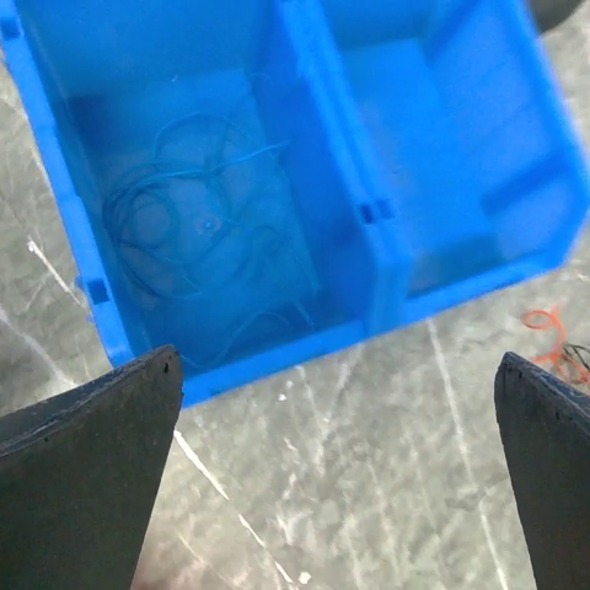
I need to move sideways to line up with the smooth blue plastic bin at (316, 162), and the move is 2.3 centimetres to the left.
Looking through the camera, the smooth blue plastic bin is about 32.6 centimetres away.
